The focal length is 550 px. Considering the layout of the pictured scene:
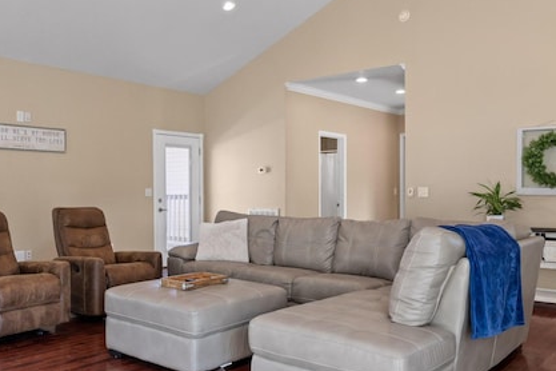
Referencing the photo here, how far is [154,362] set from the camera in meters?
3.36

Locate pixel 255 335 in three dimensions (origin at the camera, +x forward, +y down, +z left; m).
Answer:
(2.83, 0.78, 0.12)

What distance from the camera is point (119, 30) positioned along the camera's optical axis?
20.1 ft

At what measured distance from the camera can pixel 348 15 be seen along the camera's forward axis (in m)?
6.95

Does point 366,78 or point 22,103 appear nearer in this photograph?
point 22,103

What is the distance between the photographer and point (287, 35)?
7494 millimetres

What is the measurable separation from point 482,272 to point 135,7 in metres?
4.57

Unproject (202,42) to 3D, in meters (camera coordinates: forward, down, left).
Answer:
(6.95, -1.82, 0.97)

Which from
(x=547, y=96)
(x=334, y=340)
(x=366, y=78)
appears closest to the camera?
(x=334, y=340)

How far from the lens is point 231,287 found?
3.73 metres

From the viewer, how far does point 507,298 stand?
10.4ft

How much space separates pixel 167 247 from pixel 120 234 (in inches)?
34.0

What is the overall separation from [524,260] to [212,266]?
8.12 ft

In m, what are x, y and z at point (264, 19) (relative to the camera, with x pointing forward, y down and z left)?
(6.94, -2.09, 0.18)

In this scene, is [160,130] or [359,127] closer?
[160,130]

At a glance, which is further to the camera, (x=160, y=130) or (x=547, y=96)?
(x=160, y=130)

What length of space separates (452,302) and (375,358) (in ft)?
2.05

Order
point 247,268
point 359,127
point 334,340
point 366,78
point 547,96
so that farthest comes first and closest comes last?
point 359,127, point 366,78, point 547,96, point 247,268, point 334,340

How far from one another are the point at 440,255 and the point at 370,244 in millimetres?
1743

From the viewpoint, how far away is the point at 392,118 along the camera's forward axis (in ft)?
34.1

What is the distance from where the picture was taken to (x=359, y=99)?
30.1ft

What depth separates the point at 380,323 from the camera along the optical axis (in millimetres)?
2769

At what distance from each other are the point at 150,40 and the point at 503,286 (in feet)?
16.3
